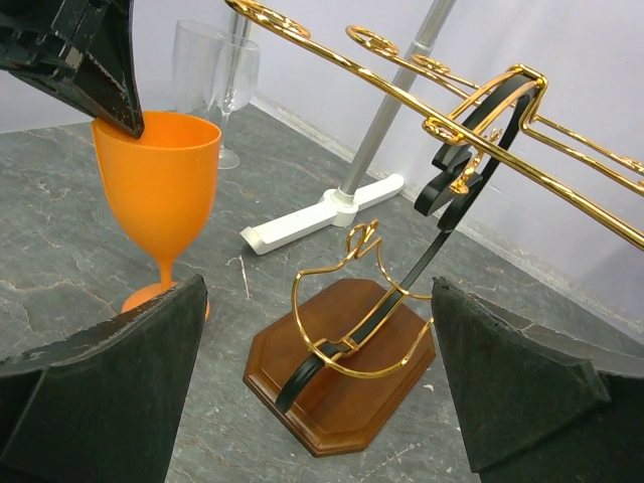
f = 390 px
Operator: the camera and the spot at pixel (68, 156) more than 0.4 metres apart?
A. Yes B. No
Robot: A.
